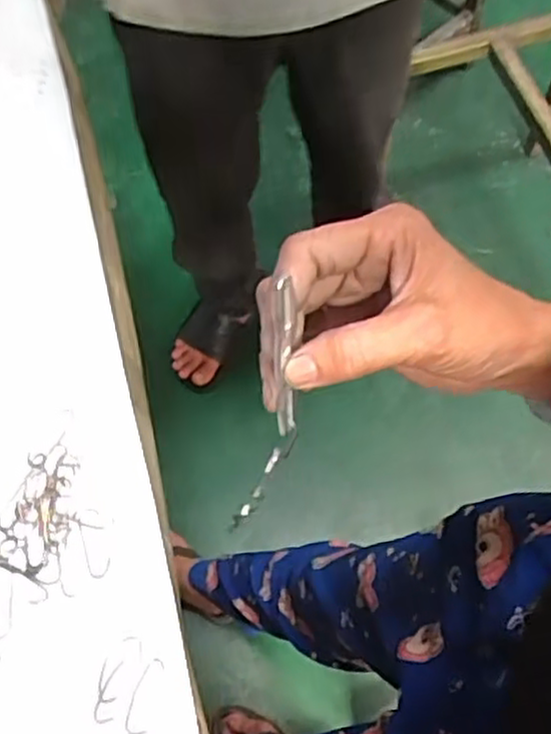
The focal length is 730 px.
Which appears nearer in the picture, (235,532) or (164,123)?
(164,123)

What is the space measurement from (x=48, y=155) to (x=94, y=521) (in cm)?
28.9

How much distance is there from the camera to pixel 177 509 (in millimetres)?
1224

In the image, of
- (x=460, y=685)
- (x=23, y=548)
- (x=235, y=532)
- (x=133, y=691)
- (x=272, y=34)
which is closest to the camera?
(x=133, y=691)

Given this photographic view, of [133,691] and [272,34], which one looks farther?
[272,34]

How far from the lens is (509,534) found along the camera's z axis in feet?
1.712

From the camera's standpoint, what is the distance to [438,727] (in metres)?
0.488

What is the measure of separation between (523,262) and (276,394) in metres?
1.285

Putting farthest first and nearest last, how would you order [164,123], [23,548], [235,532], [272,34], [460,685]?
1. [235,532]
2. [164,123]
3. [272,34]
4. [460,685]
5. [23,548]

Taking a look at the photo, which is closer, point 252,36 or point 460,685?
point 460,685

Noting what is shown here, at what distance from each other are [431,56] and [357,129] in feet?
1.378

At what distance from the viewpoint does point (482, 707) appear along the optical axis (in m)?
0.456

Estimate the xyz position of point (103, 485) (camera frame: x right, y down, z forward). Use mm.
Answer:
(-106, 74, 450)

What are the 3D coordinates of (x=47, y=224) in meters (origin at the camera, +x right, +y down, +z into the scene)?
(-0.164, -0.100, 0.544)

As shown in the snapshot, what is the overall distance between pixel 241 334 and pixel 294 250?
1.056 meters

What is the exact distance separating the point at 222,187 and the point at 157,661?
70.0 centimetres

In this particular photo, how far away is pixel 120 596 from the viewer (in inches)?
16.50

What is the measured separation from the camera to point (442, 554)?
23.59 inches

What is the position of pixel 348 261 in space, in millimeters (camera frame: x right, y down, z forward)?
(28, -39, 283)

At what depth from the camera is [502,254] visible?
56.29 inches

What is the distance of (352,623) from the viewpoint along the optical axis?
2.302ft

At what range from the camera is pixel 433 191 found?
1494mm

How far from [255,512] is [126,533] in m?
0.777
